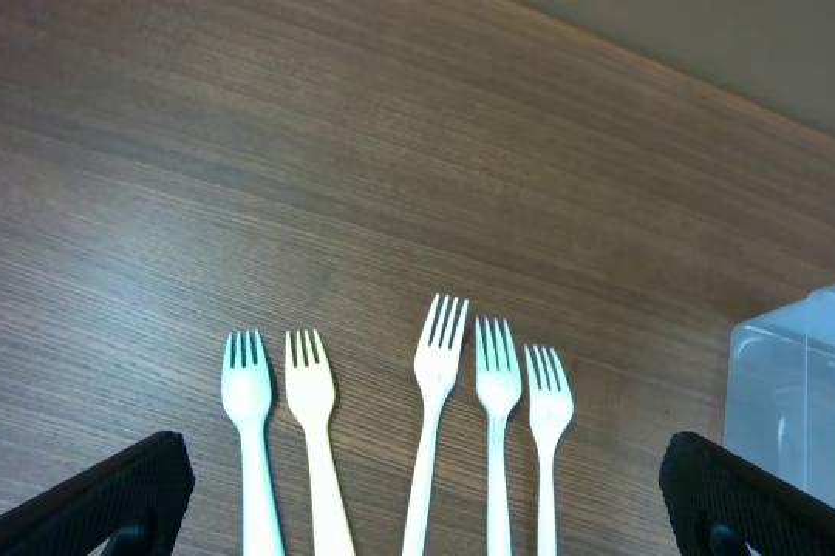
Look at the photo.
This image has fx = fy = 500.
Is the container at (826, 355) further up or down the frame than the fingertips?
Up.
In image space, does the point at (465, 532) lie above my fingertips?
No.
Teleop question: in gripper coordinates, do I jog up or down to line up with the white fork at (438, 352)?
Down.
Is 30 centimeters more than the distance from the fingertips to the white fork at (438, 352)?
Yes.
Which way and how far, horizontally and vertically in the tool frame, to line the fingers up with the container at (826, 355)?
21.7 centimeters right / 8.5 centimeters down.
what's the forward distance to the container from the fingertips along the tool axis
Roughly 15.5 centimeters.
